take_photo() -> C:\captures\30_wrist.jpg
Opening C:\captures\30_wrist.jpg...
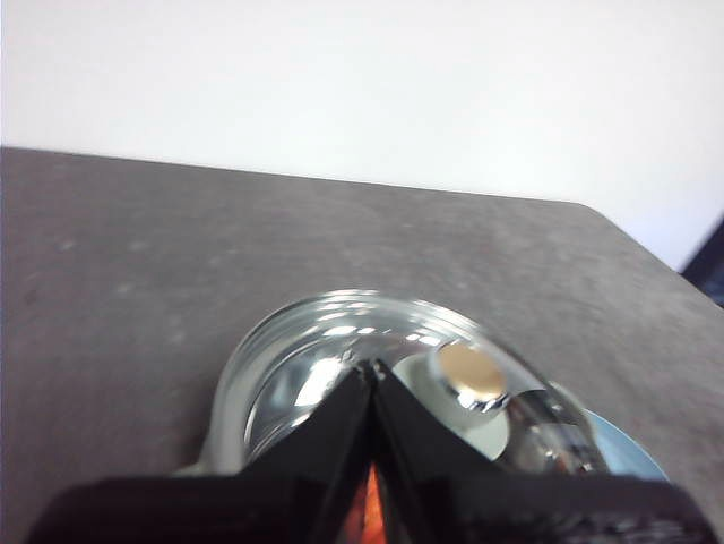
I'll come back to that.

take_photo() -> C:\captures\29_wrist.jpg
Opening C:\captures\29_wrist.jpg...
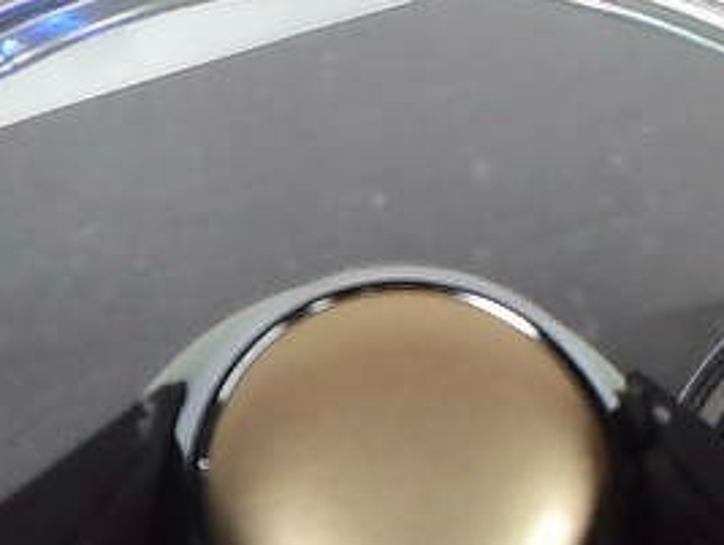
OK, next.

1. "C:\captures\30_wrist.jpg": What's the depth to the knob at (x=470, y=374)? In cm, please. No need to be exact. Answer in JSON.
{"value_cm": 25}
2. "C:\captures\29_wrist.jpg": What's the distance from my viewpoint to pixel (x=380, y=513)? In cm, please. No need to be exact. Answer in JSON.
{"value_cm": 11}
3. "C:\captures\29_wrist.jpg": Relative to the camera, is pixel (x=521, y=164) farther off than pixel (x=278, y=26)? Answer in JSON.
{"value": false}
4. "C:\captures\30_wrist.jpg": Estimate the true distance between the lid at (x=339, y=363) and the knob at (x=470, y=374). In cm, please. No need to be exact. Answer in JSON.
{"value_cm": 13}
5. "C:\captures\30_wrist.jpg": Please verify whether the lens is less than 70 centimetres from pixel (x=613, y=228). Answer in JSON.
{"value": false}
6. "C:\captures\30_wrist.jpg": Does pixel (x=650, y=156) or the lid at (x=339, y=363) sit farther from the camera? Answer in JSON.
{"value": "pixel (x=650, y=156)"}
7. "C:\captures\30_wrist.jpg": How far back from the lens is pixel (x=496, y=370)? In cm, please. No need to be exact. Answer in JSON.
{"value_cm": 26}
